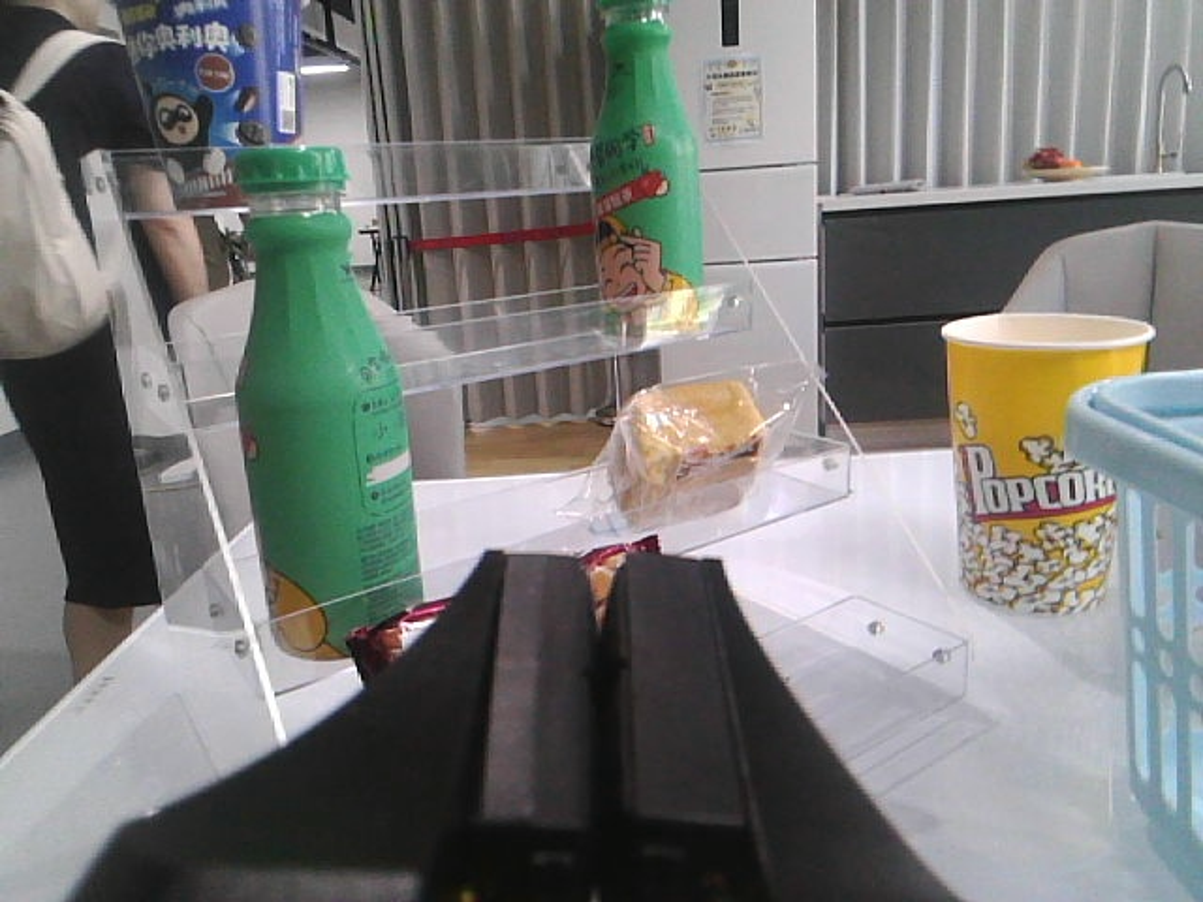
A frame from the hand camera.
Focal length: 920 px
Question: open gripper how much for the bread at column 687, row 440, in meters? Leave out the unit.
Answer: 0.079

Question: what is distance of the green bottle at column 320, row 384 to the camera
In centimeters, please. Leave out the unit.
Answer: 35.7

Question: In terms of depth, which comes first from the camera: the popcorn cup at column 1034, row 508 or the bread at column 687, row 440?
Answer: bread

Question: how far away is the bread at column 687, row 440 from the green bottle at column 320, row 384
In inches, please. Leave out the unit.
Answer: 7.4

